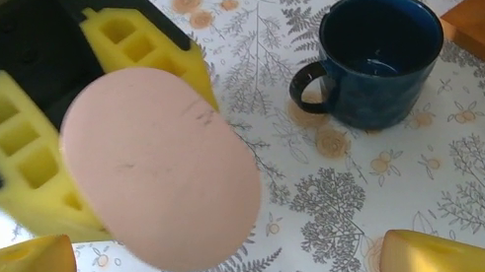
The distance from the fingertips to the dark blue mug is 31.1 cm.
